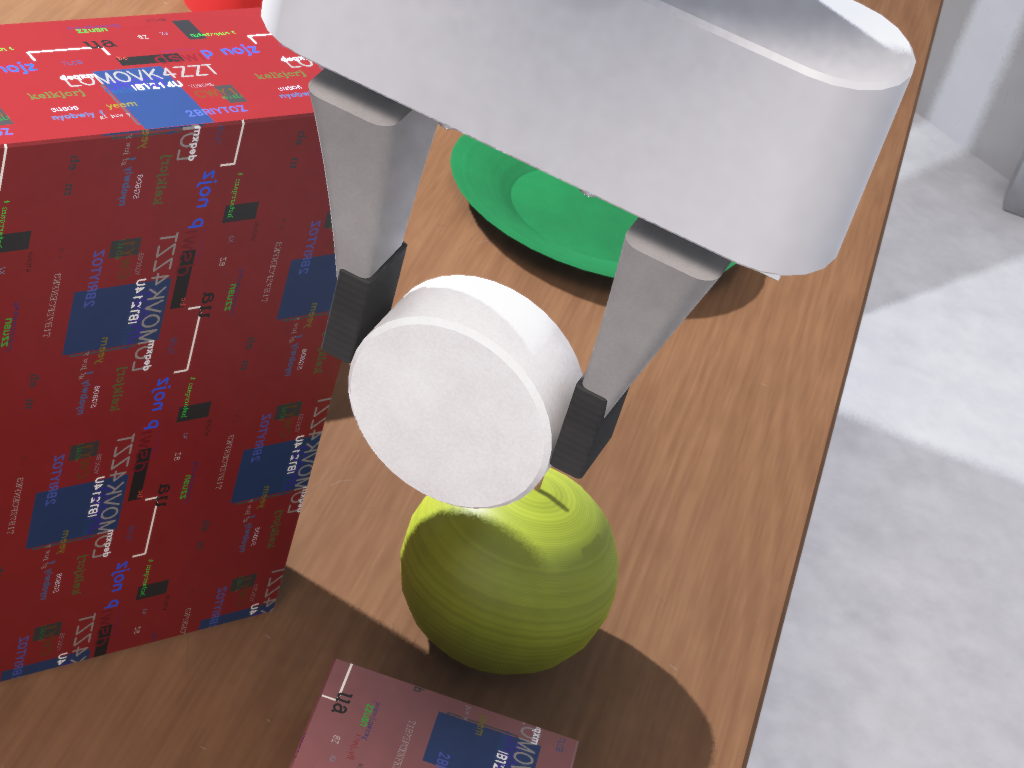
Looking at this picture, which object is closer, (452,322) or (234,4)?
(452,322)

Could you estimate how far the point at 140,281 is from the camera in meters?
0.659

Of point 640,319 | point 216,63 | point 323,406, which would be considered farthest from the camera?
point 323,406

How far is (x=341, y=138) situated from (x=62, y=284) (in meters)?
0.181

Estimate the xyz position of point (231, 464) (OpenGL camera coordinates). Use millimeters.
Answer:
(-91, -26, -733)

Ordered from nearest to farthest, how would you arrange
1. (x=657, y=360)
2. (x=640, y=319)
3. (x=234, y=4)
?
(x=640, y=319)
(x=657, y=360)
(x=234, y=4)

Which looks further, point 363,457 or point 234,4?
point 234,4

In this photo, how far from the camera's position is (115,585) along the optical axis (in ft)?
2.411

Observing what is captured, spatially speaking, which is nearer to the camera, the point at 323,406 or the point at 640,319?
the point at 640,319

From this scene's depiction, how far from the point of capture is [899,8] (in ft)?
4.676

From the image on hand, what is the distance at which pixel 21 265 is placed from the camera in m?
0.628

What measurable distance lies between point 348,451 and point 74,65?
27.3 centimetres

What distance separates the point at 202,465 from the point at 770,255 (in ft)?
1.025

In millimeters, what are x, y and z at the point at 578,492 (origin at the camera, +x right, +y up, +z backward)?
(23, -38, -784)

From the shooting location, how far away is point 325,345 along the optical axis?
530mm

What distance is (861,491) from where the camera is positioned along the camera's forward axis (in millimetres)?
2551

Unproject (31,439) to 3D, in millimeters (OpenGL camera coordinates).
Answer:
(-144, -17, -672)

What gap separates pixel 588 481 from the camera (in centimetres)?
91.1

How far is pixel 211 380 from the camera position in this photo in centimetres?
70.3

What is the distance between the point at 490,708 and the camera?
784 mm

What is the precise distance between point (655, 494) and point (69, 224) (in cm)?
35.1

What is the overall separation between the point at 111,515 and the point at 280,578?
0.089 m

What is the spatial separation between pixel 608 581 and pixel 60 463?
0.199m
